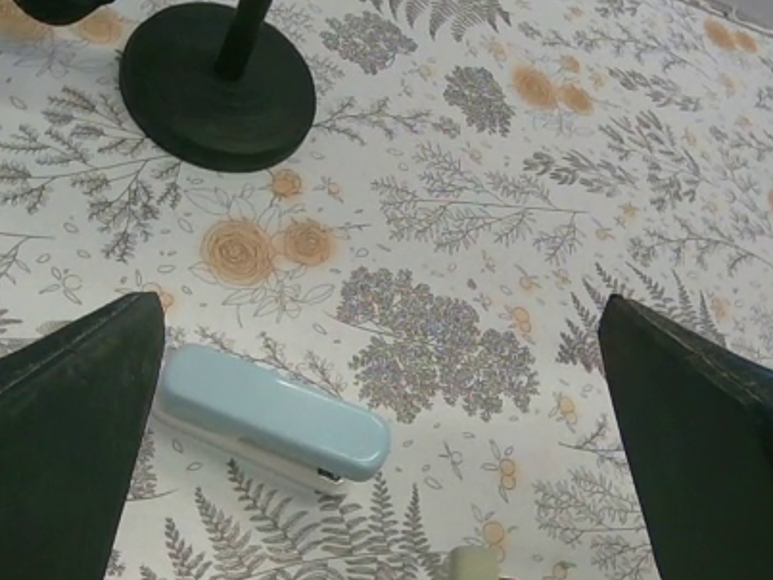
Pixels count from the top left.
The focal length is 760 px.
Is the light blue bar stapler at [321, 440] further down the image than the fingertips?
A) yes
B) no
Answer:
A
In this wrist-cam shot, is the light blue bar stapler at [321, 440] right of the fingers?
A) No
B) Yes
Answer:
A
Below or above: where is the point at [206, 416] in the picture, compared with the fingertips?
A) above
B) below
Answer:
B
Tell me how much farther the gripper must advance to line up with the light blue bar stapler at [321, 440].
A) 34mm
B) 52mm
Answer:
B
